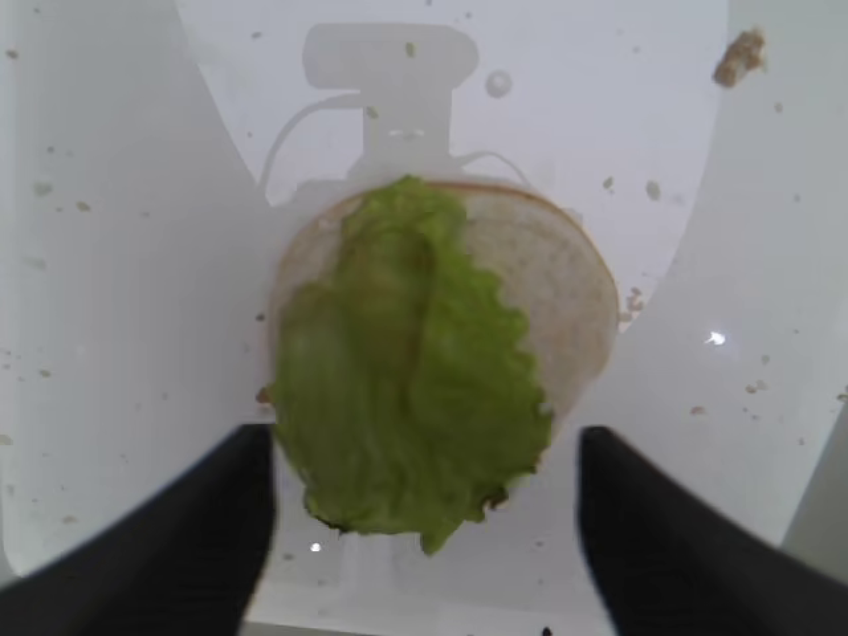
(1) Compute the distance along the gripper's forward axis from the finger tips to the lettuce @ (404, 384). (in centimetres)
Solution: 1.3 cm.
